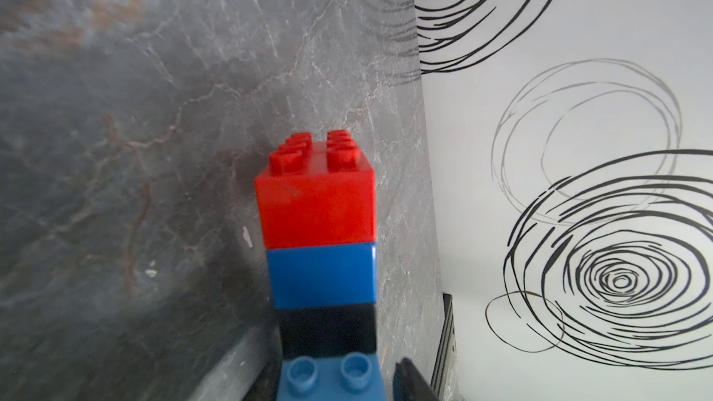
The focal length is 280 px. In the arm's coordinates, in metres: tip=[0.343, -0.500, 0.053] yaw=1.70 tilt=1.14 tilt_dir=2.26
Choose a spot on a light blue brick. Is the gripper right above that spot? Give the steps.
Light blue brick: at (329, 400)
Going straight down, the gripper lands at: (251, 346)
Gap right in the image ≈ -0.015 m, after correcting for the viewing angle (in raw pixels, the point is right of the landing spot)
Gap up in the image ≈ 0.000 m
Image right, in the arm's axes = (cos(yaw), sin(yaw)) = (cos(1.70), sin(1.70)) = (-0.129, 0.992)
Image up, in the arm's axes = (-sin(yaw), cos(yaw)) = (-0.992, -0.129)
Move = gap right × image right + gap up × image up = -0.015 × (-0.129, 0.992) + 0.000 × (-0.992, -0.129) = (0.002, -0.015) m
Goal = tip + move = (0.343, -0.500) + (0.002, -0.015) = (0.345, -0.515) m
Length of the move = √(0.002² + (-0.015)²) = 0.015 m
Lined up (within 0.02 m)? 0.015 < 0.02, so yes
